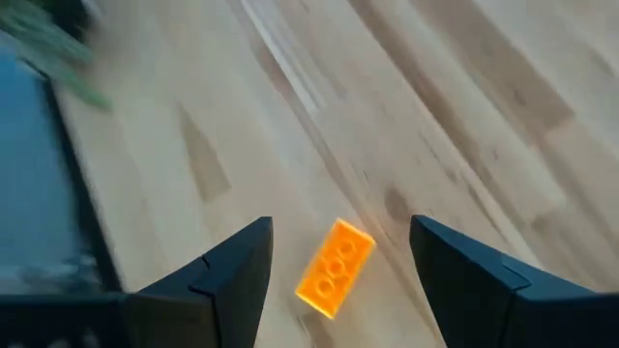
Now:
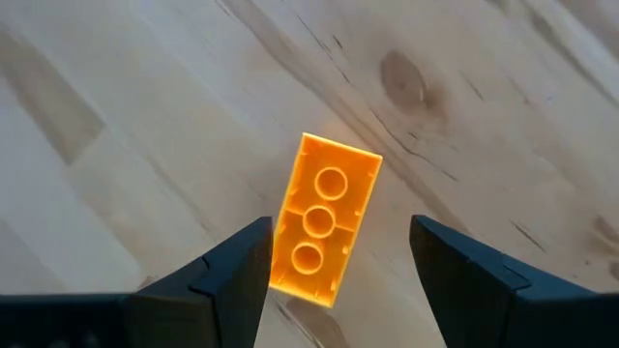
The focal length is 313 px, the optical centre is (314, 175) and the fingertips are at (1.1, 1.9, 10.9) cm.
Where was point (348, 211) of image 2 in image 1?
[351, 267]
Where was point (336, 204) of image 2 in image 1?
[346, 262]
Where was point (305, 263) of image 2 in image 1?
[324, 288]
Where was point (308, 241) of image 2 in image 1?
[327, 278]
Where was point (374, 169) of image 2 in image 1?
[369, 247]
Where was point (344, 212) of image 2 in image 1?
[349, 267]
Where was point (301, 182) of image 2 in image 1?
[332, 243]
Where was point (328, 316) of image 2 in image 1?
[328, 335]
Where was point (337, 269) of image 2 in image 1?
[339, 298]
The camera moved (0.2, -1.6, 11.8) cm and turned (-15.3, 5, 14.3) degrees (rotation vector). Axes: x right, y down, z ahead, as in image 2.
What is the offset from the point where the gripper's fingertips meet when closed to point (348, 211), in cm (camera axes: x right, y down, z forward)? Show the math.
Match in image 1: (351, 267)
Lens distortion: small
Corrected for the turn = (351, 267) rotated by (15.3, -5, -14.3) degrees = (333, 173)
Parallax in y = 173 − 211 = -38 px
Pixels from centre = 173 − 175 = -2 px
Depth = (focal length × move down − pixels from centre × move ahead) / parallax = (313 × (-1.6) − (-2) × 11.8) / (-38) = (-500.8 − (-23.6)) / (-38) = -477.2 / (-38) = 12.6 cm
Right of the camera = (x − centre x) × depth / focal length = (348 − 314) × 12.6 / 313 = 1.4 cm
Down from the camera = (y − centre y) × depth / focal length = (211 − 175) × 12.6 / 313 = 1.4 cm
From the fingertips = (right, down, depth) − fingertips = (1.4, 1.4, 12.6) − (1.1, 1.9, 10.9) = (0.3, -0.5, 1.7) cm
If I closed now, would that point be between the fingertips? no
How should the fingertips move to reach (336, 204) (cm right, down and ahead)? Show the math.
Match in image 1: (346, 262)
Lens distortion: small
Corrected for the turn = (346, 262) rotated by (15.3, -5, -14.3) degrees = (328, 170)
Parallax in y = 170 − 204 = -34 px
Pixels from centre = 170 − 175 = -5 px
Depth = (focal length × move down − pixels from centre × move ahead) / parallax = (313 × (-1.6) − (-5) × 11.8) / (-34) = (-500.8 − (-59)) / (-34) = -441.8 / (-34) = 13.0 cm
Right of the camera = (x − centre x) × depth / focal length = (336 − 314) × 13.0 / 313 = 0.9 cm
Down from the camera = (y − centre y) × depth / focal length = (204 − 175) × 13.0 / 313 = 1.2 cm
From the fingertips = (right, down, depth) − fingertips = (0.9, 1.2, 13.0) − (1.1, 1.9, 10.9) = (-0.2, -0.7, 2.1) cm
If I closed now, would that point be between the fingertips? no
